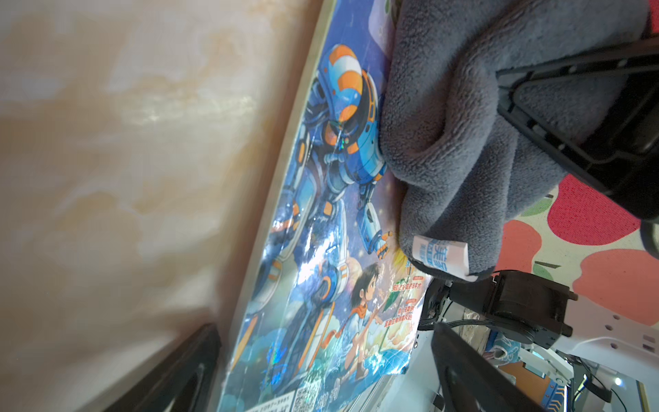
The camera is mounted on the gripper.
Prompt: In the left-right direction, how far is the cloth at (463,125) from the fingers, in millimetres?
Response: Right: 66 millimetres.

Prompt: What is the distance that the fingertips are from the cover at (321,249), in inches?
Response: 1.3 inches.

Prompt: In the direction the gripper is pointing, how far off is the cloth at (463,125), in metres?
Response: 0.051 metres.

